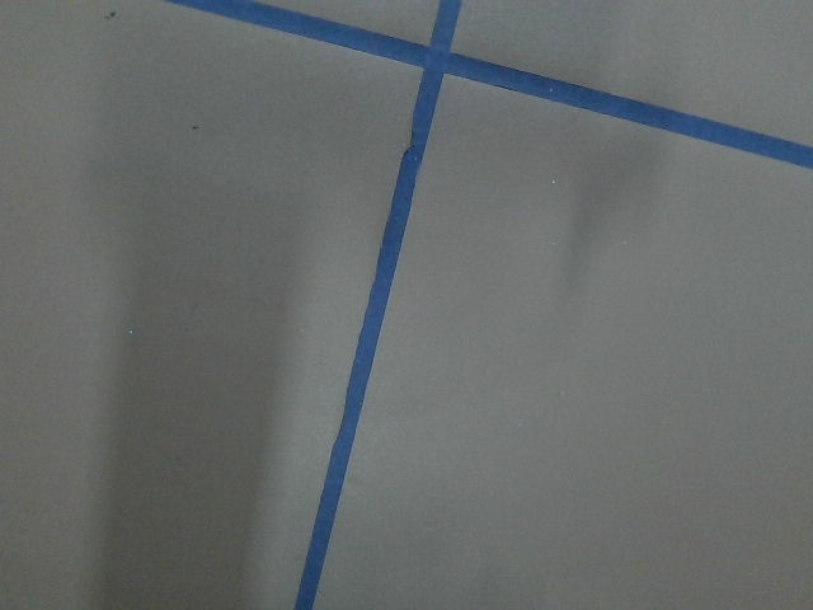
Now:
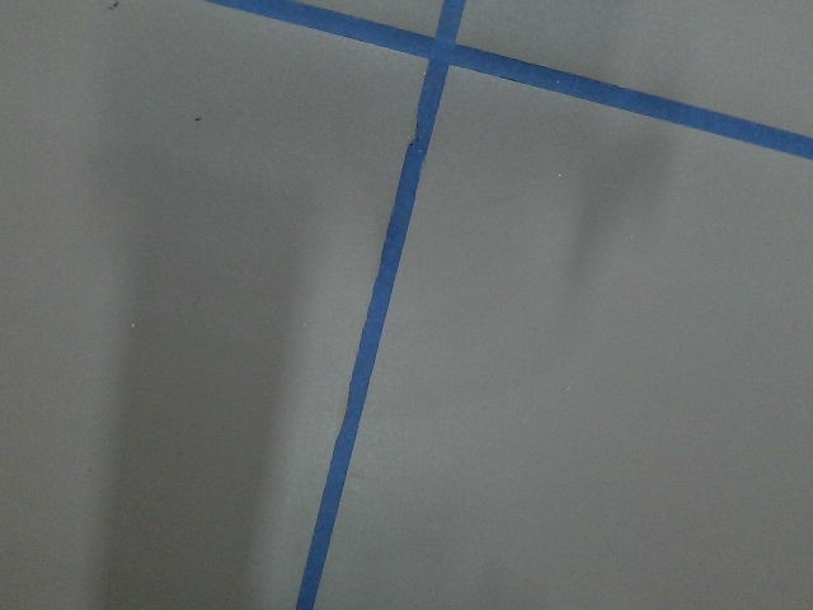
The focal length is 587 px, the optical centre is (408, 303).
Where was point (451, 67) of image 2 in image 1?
[446, 76]
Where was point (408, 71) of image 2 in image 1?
[403, 80]
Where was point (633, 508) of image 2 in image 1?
[628, 511]
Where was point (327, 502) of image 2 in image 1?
[324, 507]
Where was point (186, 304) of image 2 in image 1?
[183, 311]
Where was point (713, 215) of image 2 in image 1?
[705, 220]
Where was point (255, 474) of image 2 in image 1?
[253, 480]
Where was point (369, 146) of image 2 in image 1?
[365, 154]
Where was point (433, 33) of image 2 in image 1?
[428, 42]
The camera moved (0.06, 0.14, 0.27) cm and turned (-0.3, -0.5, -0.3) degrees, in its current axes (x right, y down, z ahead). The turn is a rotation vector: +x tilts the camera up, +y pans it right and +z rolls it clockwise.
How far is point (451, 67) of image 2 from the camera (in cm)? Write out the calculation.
Same point in image 1: (446, 76)
Lens distortion: small
Corrected for the turn = (446, 76) rotated by (0.3, 0.5, 0.3) degrees = (452, 73)
Disparity in y = 73 - 67 = 6 px, too small to triangulate
Depth ~ 28.5 cm
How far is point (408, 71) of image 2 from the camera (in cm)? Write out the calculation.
Same point in image 1: (403, 80)
Lens distortion: small
Corrected for the turn = (403, 80) rotated by (0.3, 0.5, 0.3) degrees = (409, 76)
Disparity in y = 76 - 71 = 5 px, too small to triangulate
Depth ~ 28.6 cm
